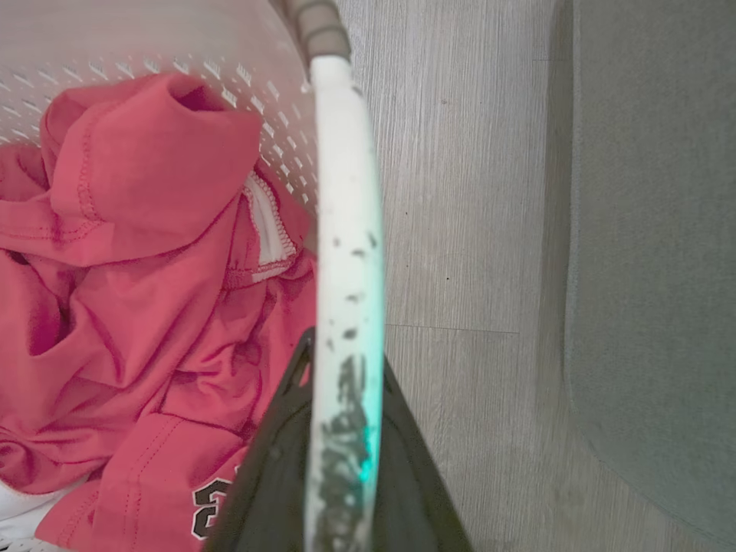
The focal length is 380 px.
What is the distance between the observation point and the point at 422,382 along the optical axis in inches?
17.26

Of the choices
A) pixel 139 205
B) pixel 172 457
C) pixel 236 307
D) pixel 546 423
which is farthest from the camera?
pixel 546 423

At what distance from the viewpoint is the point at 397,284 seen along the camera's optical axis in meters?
0.44

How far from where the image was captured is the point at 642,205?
0.777ft

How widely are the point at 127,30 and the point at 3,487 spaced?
0.625 feet

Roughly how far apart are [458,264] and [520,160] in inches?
5.40

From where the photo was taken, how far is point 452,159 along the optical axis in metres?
0.45

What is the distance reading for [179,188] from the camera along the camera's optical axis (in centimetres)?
13.0

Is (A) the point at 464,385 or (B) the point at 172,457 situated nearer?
(B) the point at 172,457

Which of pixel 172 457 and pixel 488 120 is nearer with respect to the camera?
pixel 172 457

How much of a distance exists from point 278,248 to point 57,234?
90 mm

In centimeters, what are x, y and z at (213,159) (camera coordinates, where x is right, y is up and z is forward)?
(-5.5, 4.2, 13.1)

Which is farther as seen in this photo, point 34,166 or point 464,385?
point 464,385

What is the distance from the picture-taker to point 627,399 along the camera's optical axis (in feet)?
0.82

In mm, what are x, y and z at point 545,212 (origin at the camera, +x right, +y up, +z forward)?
(197, 71, 441)

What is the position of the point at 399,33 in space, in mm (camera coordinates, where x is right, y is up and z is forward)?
(38, 294, 460)

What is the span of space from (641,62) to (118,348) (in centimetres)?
33.1

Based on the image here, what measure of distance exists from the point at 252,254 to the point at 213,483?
9.7 cm

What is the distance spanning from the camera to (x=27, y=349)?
13.8cm

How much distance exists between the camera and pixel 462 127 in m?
0.45

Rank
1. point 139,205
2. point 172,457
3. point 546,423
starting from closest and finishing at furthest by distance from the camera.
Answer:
point 139,205 < point 172,457 < point 546,423

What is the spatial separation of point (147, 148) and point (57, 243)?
0.07 m

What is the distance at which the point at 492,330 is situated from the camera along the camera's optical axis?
0.44 metres
